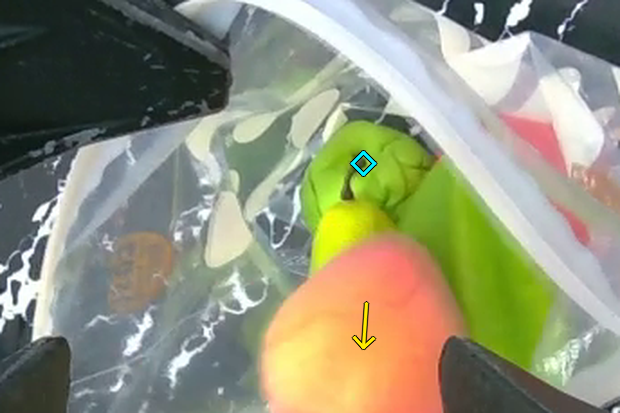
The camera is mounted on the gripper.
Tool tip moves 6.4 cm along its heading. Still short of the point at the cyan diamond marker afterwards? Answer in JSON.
{"answer": true}

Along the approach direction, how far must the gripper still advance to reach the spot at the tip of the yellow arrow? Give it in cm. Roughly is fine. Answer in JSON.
{"answer_cm": 4}

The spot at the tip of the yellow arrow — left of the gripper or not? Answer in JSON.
{"answer": false}

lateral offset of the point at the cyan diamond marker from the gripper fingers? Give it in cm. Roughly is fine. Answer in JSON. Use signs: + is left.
{"left_cm": -4}

